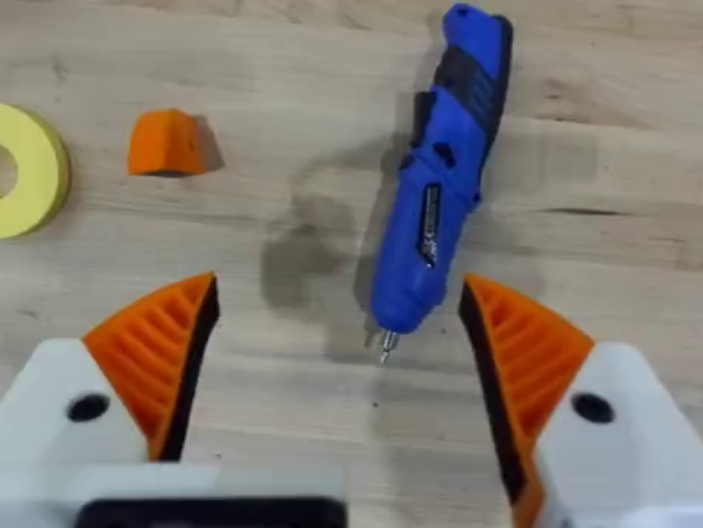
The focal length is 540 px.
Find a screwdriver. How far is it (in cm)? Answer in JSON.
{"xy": [457, 110], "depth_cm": 32.0}
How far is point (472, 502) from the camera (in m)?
0.391
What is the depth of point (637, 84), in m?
0.354
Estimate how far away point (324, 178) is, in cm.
36.3
